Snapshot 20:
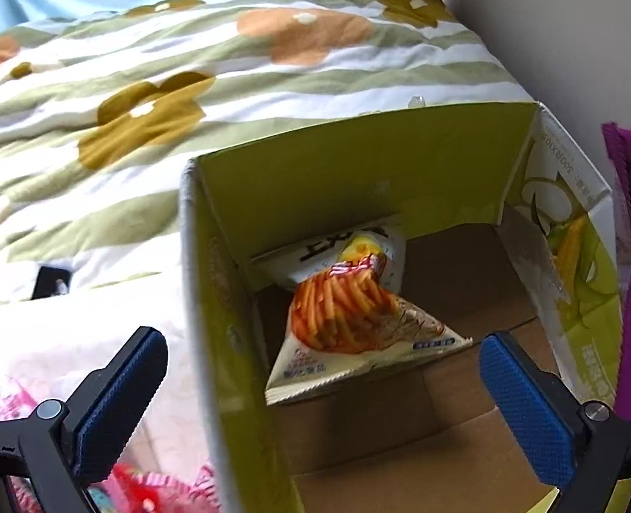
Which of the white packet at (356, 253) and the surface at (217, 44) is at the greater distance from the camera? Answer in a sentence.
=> It would be the surface at (217, 44).
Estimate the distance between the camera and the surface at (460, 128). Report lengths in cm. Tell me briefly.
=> 22.3 cm from the camera.
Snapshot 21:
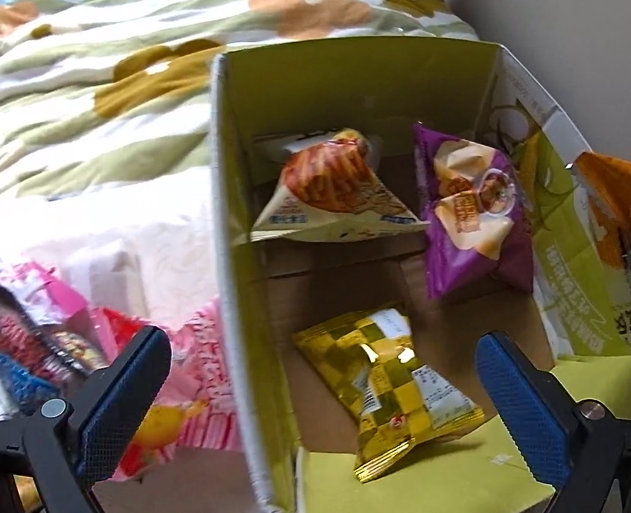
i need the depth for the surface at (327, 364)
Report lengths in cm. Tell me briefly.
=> Approximately 24.4 cm.
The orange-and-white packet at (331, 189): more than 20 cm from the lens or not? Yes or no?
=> Yes.
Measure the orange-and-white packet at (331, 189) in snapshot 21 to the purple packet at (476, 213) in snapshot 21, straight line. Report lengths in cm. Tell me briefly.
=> Around 10.3 cm, point to point.
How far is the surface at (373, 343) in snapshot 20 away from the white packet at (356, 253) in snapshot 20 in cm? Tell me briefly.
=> Just about 5.4 cm.
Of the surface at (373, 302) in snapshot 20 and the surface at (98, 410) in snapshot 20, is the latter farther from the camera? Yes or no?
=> No.
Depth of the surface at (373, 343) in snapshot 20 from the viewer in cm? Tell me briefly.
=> Around 19.5 cm.
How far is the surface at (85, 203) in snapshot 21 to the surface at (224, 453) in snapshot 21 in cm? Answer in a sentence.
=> It comes to 26.7 cm.
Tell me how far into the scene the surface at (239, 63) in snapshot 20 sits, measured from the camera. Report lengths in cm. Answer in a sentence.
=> It's roughly 67.0 cm from the lens.
